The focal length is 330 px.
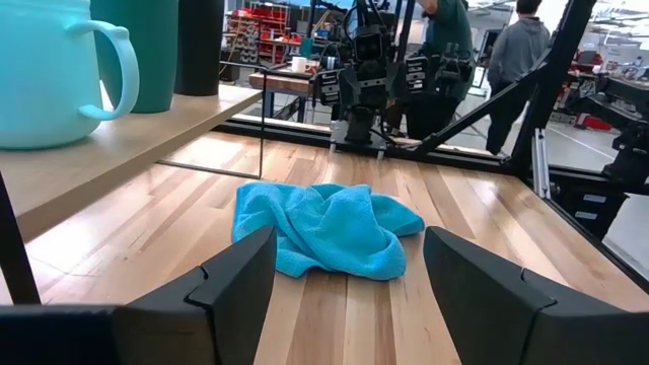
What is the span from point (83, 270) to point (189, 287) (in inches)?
13.02

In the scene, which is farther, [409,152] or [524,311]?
[409,152]

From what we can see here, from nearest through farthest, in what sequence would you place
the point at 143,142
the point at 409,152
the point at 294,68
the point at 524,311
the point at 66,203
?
the point at 524,311 → the point at 66,203 → the point at 143,142 → the point at 409,152 → the point at 294,68

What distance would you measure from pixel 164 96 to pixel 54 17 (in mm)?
139

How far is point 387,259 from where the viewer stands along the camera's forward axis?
34.9 centimetres

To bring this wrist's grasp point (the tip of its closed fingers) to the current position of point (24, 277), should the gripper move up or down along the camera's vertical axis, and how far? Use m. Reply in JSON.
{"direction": "down", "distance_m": 0.023}

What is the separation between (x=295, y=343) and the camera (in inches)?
10.65

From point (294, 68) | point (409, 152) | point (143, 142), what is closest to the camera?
point (143, 142)

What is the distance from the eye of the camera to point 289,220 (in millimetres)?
398

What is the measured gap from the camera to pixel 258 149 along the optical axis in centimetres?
69.2

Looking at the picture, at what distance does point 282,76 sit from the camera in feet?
6.108

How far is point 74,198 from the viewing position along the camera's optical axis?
0.564 ft

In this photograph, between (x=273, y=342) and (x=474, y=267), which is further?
(x=273, y=342)

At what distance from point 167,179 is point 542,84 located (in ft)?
2.361

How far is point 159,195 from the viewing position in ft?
1.526

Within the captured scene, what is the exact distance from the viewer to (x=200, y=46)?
38.6 centimetres

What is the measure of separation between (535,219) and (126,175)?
584mm

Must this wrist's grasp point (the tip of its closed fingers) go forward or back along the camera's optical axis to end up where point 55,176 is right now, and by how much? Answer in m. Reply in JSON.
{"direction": "forward", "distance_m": 0.070}

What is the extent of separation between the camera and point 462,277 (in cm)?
8.1

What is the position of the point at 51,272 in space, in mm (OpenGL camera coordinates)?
(-260, -82, -307)

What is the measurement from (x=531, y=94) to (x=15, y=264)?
2.619 feet

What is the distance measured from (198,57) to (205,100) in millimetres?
53

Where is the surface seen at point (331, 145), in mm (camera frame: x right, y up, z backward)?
(10, 90, -748)

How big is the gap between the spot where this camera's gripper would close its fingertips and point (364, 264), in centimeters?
25.1

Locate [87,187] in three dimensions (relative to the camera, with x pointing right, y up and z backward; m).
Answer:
(-0.133, -0.001, -0.180)

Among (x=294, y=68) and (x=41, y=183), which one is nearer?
(x=41, y=183)

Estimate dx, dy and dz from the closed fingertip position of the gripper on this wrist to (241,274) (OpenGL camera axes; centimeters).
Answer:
(-2.9, -0.1, 3.6)
